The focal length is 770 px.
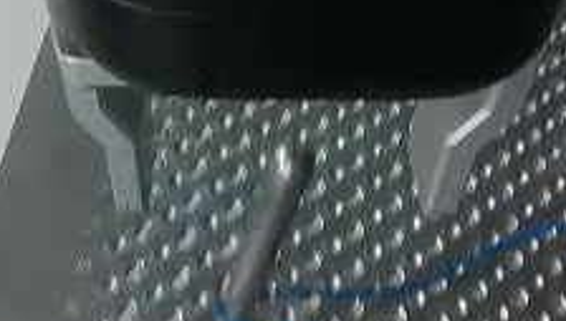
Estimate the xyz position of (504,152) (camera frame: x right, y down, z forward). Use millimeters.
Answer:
(119, -4, 426)

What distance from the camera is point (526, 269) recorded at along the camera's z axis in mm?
386

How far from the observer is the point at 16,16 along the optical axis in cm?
41.1

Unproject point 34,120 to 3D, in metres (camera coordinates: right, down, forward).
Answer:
(-0.123, -0.020, 0.371)

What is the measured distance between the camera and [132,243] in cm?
34.6

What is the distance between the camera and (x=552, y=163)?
1.406 feet

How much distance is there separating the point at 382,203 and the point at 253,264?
165mm

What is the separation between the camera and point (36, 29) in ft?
1.34

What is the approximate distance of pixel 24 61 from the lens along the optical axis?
1.293 ft

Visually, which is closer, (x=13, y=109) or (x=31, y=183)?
(x=31, y=183)

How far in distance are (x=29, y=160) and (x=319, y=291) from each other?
15.0 centimetres

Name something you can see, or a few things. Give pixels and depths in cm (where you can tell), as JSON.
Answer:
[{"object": "blue cable", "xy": [397, 289]}, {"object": "thin upright post", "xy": [253, 264], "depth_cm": 23.5}]

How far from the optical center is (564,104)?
1.496 ft

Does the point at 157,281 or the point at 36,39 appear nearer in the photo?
the point at 157,281

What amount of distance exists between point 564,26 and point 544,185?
5.05 inches

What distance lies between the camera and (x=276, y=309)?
344 millimetres

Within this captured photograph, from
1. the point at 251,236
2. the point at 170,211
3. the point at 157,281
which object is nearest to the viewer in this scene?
the point at 251,236
